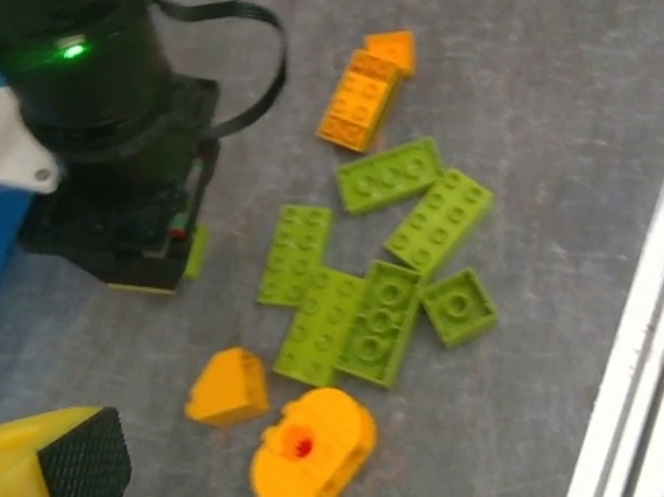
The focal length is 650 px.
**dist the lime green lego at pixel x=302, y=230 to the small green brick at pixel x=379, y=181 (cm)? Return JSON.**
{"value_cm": 5.6}

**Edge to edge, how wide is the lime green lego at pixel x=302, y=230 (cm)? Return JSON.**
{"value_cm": 3.3}

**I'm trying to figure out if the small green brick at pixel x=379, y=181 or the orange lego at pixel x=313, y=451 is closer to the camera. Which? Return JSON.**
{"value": "orange lego"}

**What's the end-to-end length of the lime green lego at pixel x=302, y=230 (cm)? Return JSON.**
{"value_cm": 6.1}

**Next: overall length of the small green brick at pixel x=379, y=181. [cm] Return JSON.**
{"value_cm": 6.5}

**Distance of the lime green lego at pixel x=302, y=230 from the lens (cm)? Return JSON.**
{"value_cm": 39.8}

